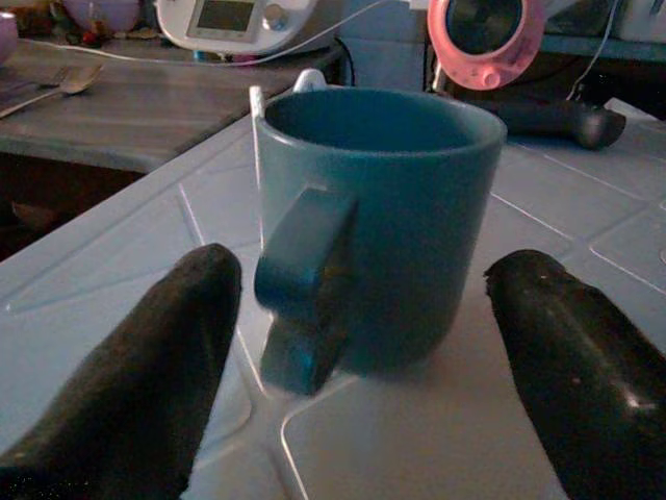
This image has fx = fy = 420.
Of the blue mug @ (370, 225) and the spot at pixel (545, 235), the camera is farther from the spot at pixel (545, 235).
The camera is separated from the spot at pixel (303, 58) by 73.4 cm.
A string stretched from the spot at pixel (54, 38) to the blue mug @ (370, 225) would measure 105.6 cm.
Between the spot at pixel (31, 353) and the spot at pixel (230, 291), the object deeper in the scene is the spot at pixel (31, 353).
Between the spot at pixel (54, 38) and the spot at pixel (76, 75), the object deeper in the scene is the spot at pixel (54, 38).
